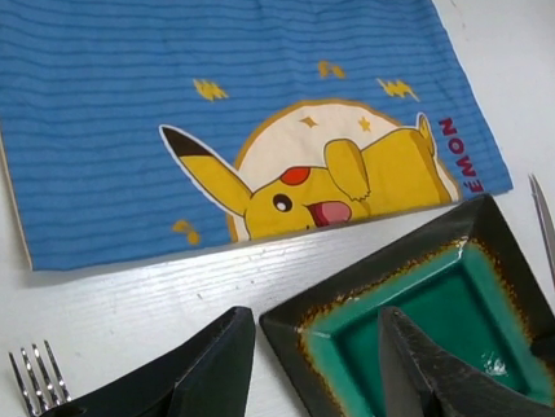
Operator: Is the plate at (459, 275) within a radius of 20 centimeters around the gripper fingertips?
(A) Yes
(B) No
Robot: B
Operator: Test item: indicate whether the fork is located left or right of the gripper.
(A) right
(B) left
Robot: B
Operator: What forward distance along the gripper's axis separates the fingertips from the fork?
(A) 2.8 centimeters
(B) 8.8 centimeters
(C) 5.0 centimeters
Robot: C
